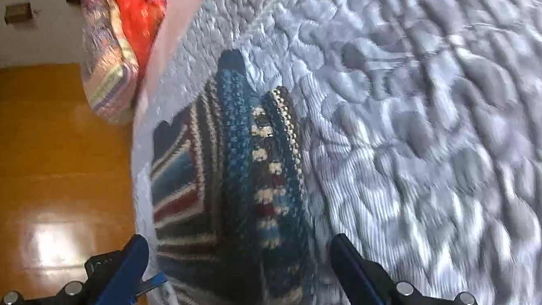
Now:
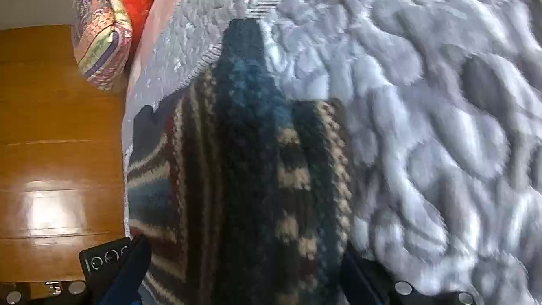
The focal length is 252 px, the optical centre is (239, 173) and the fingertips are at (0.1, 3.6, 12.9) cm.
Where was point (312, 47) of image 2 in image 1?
[272, 61]
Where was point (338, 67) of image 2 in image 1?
[285, 70]
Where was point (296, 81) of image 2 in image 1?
[265, 84]
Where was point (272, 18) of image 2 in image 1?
[248, 47]
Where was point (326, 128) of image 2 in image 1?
[276, 103]
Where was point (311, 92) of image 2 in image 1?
[271, 88]
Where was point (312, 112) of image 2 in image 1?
[269, 95]
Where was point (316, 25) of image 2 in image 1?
[273, 48]
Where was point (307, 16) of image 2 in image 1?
[268, 43]
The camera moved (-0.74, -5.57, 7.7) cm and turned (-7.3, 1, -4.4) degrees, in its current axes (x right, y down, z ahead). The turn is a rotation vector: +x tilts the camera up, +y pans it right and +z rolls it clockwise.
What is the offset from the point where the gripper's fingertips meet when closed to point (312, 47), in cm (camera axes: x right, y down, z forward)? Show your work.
In image 1: (272, 61)
Lens distortion: too large to triangulate
Depth by eye ≈ 12.3 cm
Right of the camera ≈ 4.0 cm
Down from the camera ≈ -7.0 cm
Offset = (right, down, depth) - fingertips = (4.0, -7.0, 12.3) - (0.1, 3.6, 12.9) = (3.9, -10.6, -0.6) cm
Between the fingers? no
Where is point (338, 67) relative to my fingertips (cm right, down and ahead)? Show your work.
In image 1: (285, 70)
Lens distortion: too large to triangulate
Depth by eye ≈ 11.1 cm
Right of the camera ≈ 4.9 cm
Down from the camera ≈ -5.3 cm
Offset = (right, down, depth) - fingertips = (4.9, -5.3, 11.1) - (0.1, 3.6, 12.9) = (4.8, -8.9, -1.8) cm
Between the fingers? no
